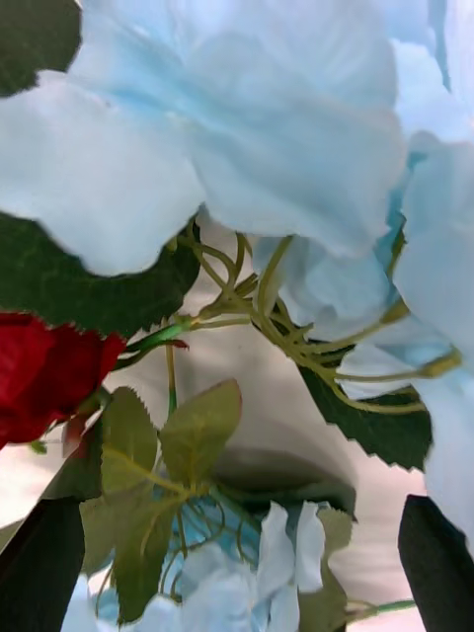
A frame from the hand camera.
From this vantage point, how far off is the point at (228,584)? 5.8 inches.
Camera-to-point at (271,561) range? 6.4 inches.
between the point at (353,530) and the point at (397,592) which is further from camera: The point at (397,592).
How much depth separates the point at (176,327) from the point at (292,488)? 2.8 inches.
